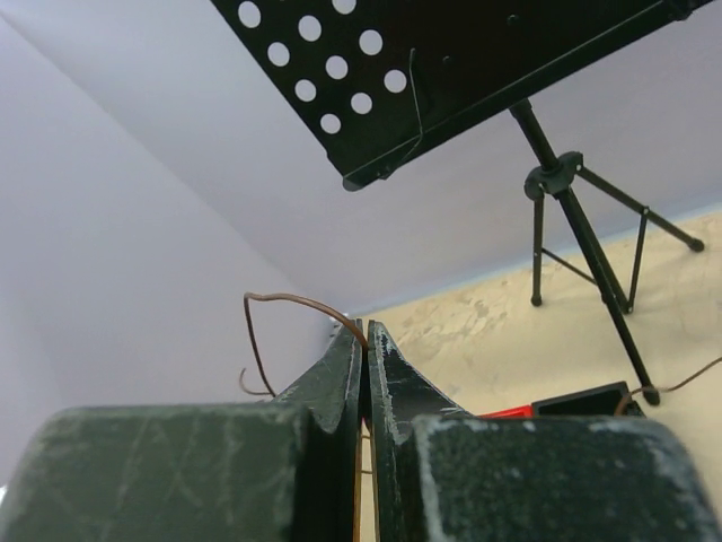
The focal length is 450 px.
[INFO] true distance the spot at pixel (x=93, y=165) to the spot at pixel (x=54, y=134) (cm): 7.4
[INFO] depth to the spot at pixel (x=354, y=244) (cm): 98.8
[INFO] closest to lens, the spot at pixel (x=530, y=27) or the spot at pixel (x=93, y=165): spot at pixel (x=530, y=27)
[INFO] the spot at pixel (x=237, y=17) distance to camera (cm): 42.7
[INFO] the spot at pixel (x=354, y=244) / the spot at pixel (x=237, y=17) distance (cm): 59.7
